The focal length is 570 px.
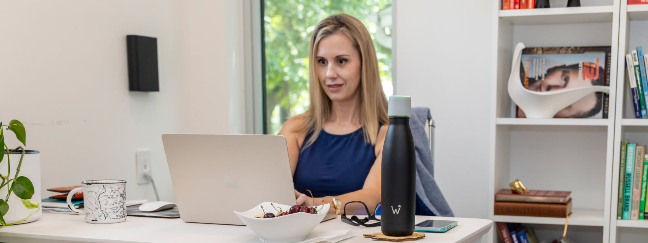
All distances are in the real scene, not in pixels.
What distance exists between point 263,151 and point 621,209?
129 cm

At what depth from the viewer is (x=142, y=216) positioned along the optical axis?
4.68 feet

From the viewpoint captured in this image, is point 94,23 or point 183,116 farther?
point 183,116

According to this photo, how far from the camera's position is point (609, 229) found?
1859 mm

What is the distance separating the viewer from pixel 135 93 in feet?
6.96

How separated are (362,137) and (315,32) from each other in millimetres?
406

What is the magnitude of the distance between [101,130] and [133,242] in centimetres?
97

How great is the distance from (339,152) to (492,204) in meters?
0.56

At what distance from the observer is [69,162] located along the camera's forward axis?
184 centimetres

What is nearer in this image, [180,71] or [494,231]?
[494,231]

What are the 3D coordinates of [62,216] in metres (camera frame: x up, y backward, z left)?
(-0.24, -1.44, 0.66)

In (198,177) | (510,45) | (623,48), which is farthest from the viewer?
(510,45)

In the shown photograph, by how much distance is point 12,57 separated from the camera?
1650mm

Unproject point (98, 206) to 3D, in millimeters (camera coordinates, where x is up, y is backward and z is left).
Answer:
(-197, -1323, 523)

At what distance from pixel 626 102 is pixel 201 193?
1.54 metres

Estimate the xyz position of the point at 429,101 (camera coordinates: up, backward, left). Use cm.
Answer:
(8, -225, -42)

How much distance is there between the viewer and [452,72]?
220cm

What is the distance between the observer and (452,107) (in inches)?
87.0

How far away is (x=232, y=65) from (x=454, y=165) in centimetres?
105

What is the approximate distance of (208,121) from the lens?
2.46 metres

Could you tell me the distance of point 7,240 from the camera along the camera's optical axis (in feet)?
4.12

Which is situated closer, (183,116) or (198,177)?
(198,177)

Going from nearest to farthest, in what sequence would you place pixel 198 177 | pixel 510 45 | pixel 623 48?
pixel 198 177
pixel 623 48
pixel 510 45
